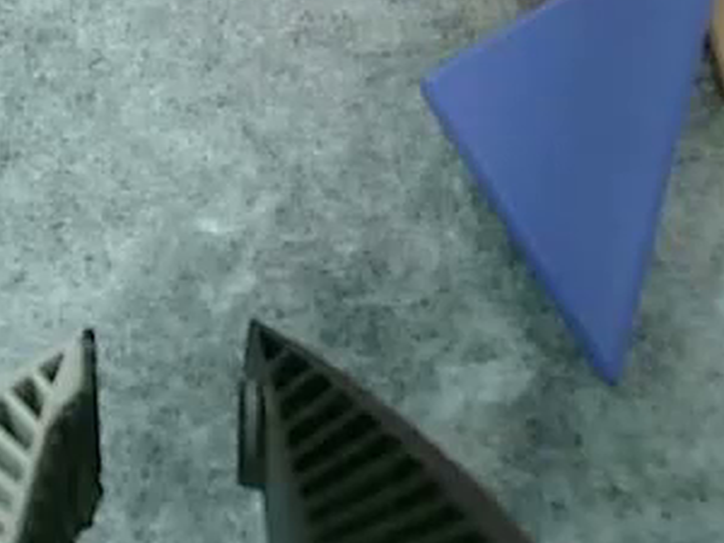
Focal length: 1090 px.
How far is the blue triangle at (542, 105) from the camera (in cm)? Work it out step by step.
Real size ~ 3.3 cm
Opposite edges: (429, 77), (677, 138)
Size in pixels = sqrt((677 - 429)**2 + (138 - 77)**2) = 255 px
Depth = focal length * real size / size in pixels = 1090 * 3.3 / 255 = 14.1 cm
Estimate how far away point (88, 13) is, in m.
0.163
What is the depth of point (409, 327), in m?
0.151
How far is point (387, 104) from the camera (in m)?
0.158
